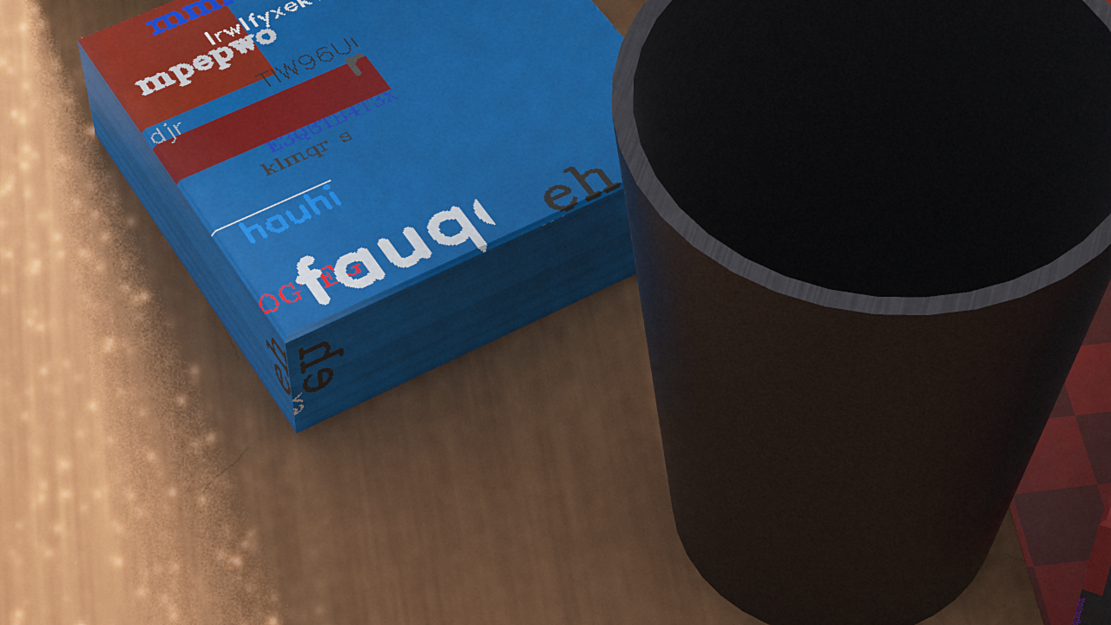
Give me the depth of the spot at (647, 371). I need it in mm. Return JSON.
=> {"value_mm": 488}
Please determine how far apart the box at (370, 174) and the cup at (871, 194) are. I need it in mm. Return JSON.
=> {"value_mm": 87}
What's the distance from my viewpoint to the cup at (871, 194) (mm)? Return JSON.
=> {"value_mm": 454}
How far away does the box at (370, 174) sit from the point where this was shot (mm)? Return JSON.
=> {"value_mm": 481}
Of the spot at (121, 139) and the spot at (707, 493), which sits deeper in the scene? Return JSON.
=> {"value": "spot at (121, 139)"}
